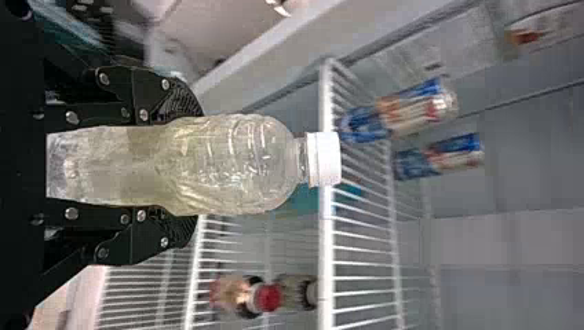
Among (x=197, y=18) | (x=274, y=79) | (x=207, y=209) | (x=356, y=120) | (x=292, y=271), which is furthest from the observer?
(x=197, y=18)

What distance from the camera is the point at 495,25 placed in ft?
1.21

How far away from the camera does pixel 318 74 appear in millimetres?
465

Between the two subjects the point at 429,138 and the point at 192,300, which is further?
the point at 429,138

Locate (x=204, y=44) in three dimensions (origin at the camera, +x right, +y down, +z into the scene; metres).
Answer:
(-0.438, -0.568, 1.418)

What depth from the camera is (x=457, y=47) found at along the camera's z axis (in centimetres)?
40.6

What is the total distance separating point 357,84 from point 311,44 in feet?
0.35

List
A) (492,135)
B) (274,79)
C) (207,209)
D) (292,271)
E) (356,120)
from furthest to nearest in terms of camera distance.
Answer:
(292,271), (492,135), (274,79), (356,120), (207,209)

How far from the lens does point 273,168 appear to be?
0.15 metres

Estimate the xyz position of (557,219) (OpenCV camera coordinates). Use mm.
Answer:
(400, 86, 456)

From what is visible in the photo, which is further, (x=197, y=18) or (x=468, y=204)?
(x=197, y=18)

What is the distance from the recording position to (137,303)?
830mm

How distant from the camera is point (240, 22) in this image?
1.28 meters

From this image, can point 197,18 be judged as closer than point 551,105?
No

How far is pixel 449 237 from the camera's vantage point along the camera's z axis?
552 millimetres

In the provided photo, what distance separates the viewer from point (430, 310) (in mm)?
547

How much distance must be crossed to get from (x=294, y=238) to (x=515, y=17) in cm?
60.5

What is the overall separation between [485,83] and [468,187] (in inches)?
7.84

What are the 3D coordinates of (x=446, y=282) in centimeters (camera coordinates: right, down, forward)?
(27.7, 22.0, 54.8)

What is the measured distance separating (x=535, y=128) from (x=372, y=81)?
1.002 feet

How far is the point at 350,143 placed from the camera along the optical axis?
402mm

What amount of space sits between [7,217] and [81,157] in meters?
0.07

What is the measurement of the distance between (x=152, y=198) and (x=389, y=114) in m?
0.28
